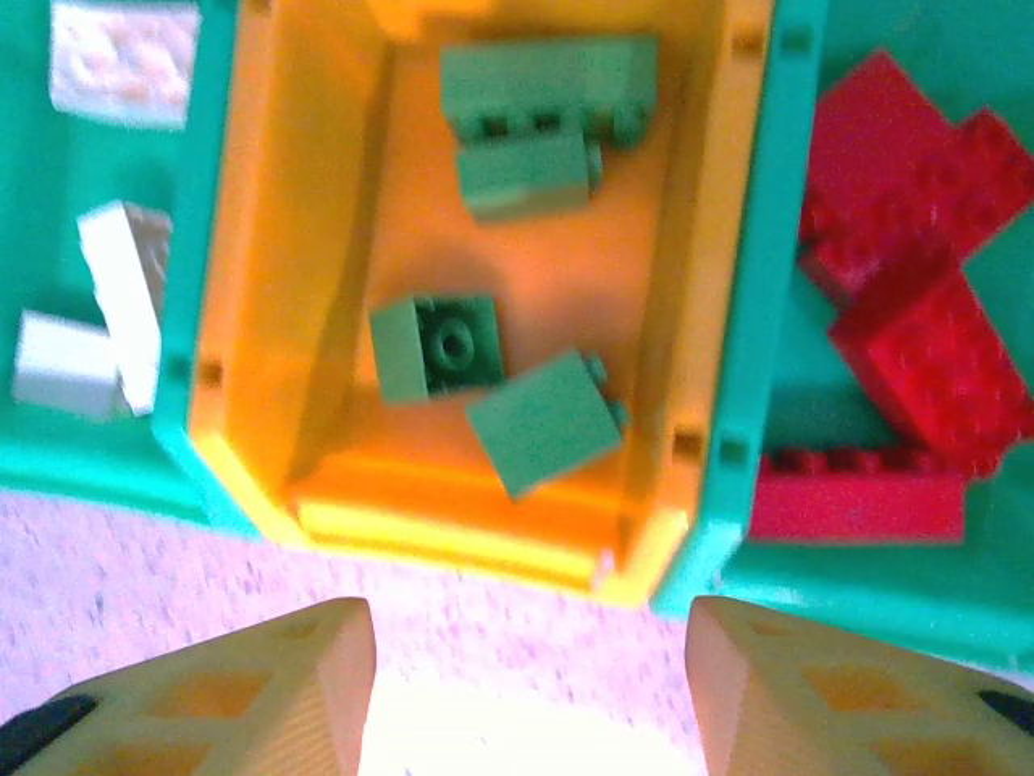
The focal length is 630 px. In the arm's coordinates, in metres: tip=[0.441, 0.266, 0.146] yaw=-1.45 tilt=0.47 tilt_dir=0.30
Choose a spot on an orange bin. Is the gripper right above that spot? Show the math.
Orange bin: pixel (267, 324)
Where the gripper would land: (558, 507)
Error right in the picture ≈ -0.074 m
Error up in the picture ≈ 0.054 m
Picture right, in the arm's axes = (cos(yaw), sin(yaw)) = (cos(-1.45), sin(-1.45)) = (0.121, -0.993)
Picture up, in the arm's axes = (-sin(yaw), cos(yaw)) = (0.993, 0.121)
Move = error right · picture right + error up · picture up = -0.074 · (0.121, -0.993) + 0.054 · (0.993, 0.121) = (0.045, 0.080) m
Target = tip + move = (0.441, 0.266) + (0.045, 0.080) = (0.486, 0.346) m
Distance to move = √(0.045² + 0.080²) = 0.092 m
Lined up (within 0.02 m)? 0.092 ≥ 0.02, so no
